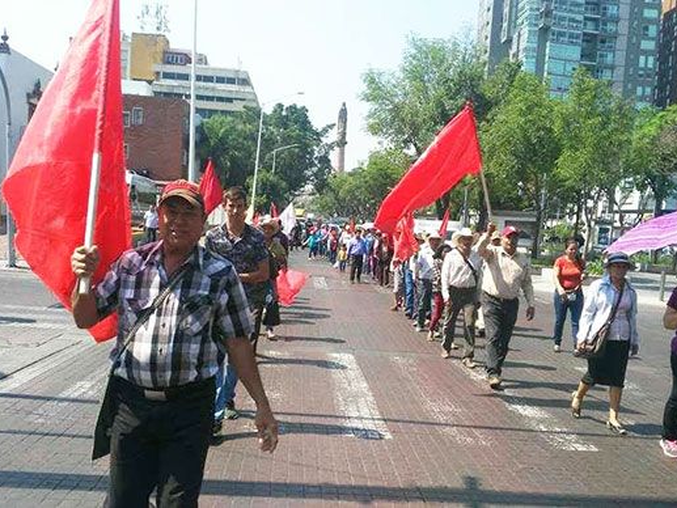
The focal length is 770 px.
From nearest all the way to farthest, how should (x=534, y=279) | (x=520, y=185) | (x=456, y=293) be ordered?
(x=456, y=293) → (x=534, y=279) → (x=520, y=185)

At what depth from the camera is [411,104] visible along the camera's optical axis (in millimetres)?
45798

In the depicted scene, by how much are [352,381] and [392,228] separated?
6.01 ft

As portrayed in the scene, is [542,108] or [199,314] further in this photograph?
[542,108]

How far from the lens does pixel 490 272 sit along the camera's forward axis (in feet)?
28.2

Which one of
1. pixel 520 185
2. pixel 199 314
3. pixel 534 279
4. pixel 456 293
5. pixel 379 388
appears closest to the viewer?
pixel 199 314

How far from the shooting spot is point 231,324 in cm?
324

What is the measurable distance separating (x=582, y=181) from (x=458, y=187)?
14045mm

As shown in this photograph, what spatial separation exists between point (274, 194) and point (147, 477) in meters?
64.0

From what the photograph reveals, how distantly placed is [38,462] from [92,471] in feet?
1.39

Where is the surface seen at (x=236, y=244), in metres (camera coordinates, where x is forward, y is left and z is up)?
(6.28, 0.83, 0.08)

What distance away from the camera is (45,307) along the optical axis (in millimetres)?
13084

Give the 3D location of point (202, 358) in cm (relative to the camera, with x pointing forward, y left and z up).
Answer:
(312, 55, -42)

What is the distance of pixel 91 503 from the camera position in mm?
4546

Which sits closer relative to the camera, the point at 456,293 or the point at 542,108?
the point at 456,293

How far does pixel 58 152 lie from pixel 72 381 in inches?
187

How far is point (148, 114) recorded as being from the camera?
5875 cm

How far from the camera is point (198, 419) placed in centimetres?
312

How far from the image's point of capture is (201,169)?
67368 millimetres

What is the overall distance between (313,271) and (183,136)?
1373 inches

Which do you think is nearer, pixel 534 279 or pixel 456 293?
pixel 456 293

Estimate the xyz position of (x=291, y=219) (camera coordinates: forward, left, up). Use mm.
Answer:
(27843, 1698, 1249)

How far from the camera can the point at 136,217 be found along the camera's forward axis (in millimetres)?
34179
